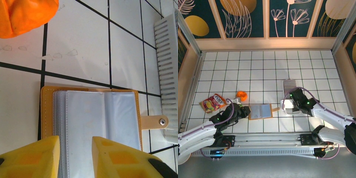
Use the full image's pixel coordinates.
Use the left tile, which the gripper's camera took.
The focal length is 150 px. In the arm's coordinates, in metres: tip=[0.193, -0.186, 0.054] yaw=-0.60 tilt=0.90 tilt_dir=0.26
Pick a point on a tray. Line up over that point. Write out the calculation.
Tray: at (172, 74)
Spot straight below the gripper: (43, 136)
Gap right in the image ≈ 0.245 m
Gap up in the image ≈ 0.093 m
Image right, in the arm's axes = (cos(yaw), sin(yaw)) = (cos(-0.60), sin(-0.60)) = (0.825, -0.565)
Image up, in the arm's axes = (-sin(yaw), cos(yaw)) = (0.565, 0.825)
Move = gap right × image right + gap up × image up = 0.245 × (0.825, -0.565) + 0.093 × (0.565, 0.825) = (0.255, -0.062) m
Target = tip + move = (0.193, -0.186) + (0.255, -0.062) = (0.448, -0.248) m
Length of the move = √(0.255² + (-0.062)²) = 0.262 m
Lined up to begin with (within 0.02 m)? 0.262 ≥ 0.02, so no
